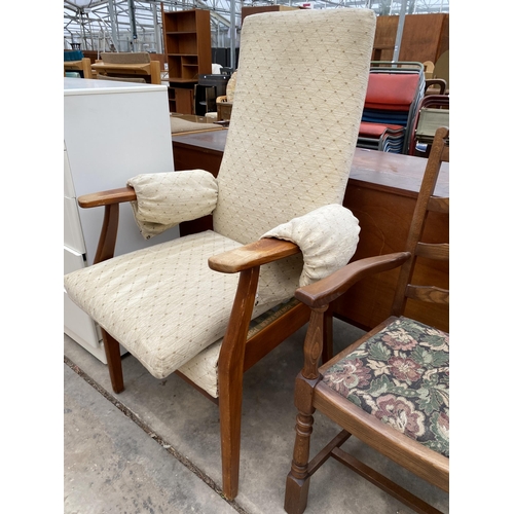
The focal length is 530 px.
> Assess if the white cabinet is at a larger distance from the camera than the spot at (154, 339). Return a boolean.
True
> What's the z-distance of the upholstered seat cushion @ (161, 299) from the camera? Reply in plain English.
The distance between the lens and the upholstered seat cushion @ (161, 299) is 133 cm.
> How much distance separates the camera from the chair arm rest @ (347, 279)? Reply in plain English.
The distance between the lens and the chair arm rest @ (347, 279) is 117 cm.
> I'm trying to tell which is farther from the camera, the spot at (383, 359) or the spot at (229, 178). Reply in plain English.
From the camera's viewpoint, the farther of the spot at (383, 359) and the spot at (229, 178) is the spot at (229, 178).
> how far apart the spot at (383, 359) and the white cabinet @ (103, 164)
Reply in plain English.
The actual distance between the spot at (383, 359) and the white cabinet @ (103, 164) is close to 102 cm.
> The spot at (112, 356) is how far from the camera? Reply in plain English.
The estimated depth of the spot at (112, 356) from the camera is 164 cm.
